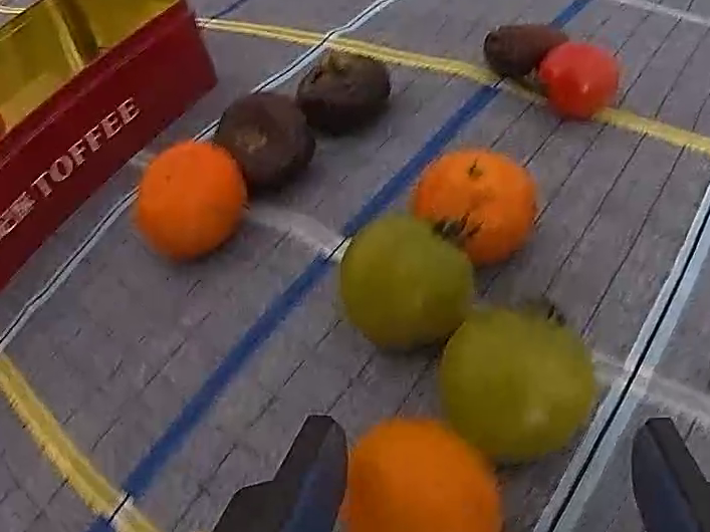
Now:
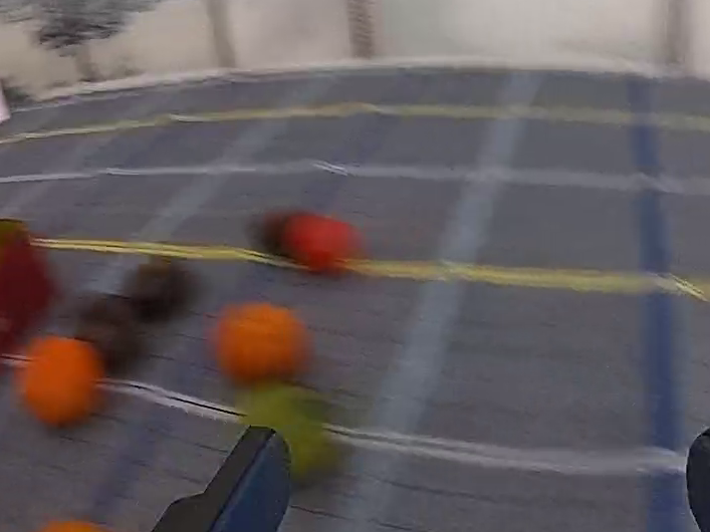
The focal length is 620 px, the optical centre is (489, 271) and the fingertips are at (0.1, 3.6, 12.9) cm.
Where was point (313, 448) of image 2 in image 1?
[519, 366]
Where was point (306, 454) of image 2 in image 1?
[507, 374]
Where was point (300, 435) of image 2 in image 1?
[503, 343]
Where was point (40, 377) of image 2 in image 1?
[166, 193]
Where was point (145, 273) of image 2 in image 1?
[331, 74]
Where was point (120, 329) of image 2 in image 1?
[284, 140]
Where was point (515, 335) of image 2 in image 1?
out of view
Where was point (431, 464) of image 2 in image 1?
[676, 424]
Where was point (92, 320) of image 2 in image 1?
[250, 123]
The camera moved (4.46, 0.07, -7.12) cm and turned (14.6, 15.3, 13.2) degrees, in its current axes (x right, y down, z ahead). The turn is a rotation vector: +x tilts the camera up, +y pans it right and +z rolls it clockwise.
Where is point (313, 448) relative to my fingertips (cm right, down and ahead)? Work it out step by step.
Match in image 1: (519, 366)
Lens distortion: too large to triangulate
Depth by eye: about 20.0 cm
Right of the camera: about -6.0 cm
Down from the camera: about 6.1 cm
Offset = (right, down, depth) - fingertips = (-6.0, 6.1, 20.0) - (0.1, 3.6, 12.9) = (-6.1, 2.5, 7.1) cm
Is that point where the fingertips would close? no
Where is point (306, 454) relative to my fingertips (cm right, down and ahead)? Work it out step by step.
Match in image 1: (507, 374)
Lens distortion: too large to triangulate
Depth by eye: about 19.9 cm
Right of the camera: about -6.2 cm
Down from the camera: about 6.2 cm
Offset = (right, down, depth) - fingertips = (-6.2, 6.2, 19.9) - (0.1, 3.6, 12.9) = (-6.3, 2.6, 7.0) cm
Is that point where the fingertips would close? no
